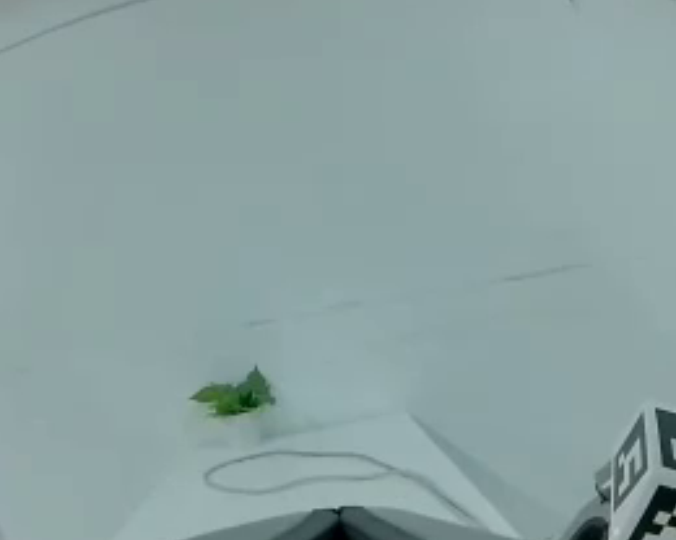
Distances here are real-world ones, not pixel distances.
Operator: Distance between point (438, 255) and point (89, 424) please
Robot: 112.1 cm
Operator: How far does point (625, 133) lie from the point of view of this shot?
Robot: 118.1 cm
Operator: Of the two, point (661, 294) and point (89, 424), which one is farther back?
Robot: point (661, 294)
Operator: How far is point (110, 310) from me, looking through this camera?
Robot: 100.9 cm
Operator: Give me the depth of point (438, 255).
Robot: 108.5 cm
